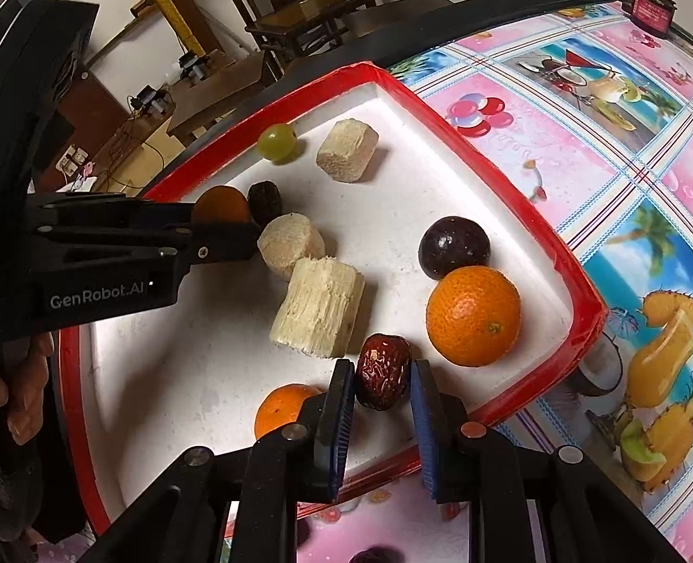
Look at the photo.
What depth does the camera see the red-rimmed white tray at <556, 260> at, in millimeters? approx. 111 millimeters
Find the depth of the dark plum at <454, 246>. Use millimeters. approx. 119 millimeters
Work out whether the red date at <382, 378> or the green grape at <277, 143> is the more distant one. the green grape
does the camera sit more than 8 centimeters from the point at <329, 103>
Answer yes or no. yes
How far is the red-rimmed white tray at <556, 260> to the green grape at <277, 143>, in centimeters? approx. 16.6 centimeters
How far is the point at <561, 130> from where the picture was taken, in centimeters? approx. 15.3 centimeters
